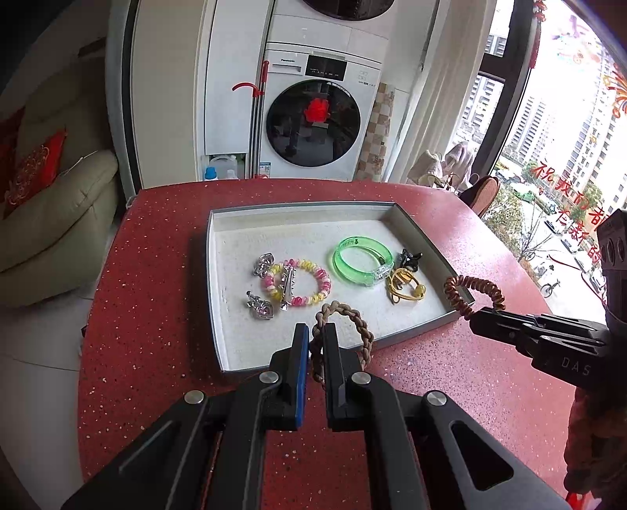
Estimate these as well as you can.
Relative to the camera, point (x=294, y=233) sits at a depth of thirteen inches.
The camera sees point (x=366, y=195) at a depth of eighteen inches.
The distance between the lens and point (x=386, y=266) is eleven inches.
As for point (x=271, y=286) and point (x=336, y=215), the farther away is point (x=336, y=215).
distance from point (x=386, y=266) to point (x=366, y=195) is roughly nine inches
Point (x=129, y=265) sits ten inches from the camera.
